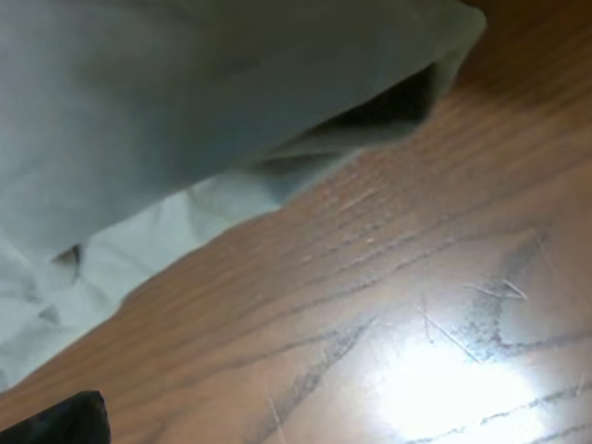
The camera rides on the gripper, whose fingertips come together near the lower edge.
What distance along the pointing axis separates the jaws from the cloth at pixel (106, 112)? Around 6.7 cm.
how far should the hand go to the side and up or down to be in front of the cloth at pixel (106, 112) Left: 6.8 cm, up: 4.9 cm.
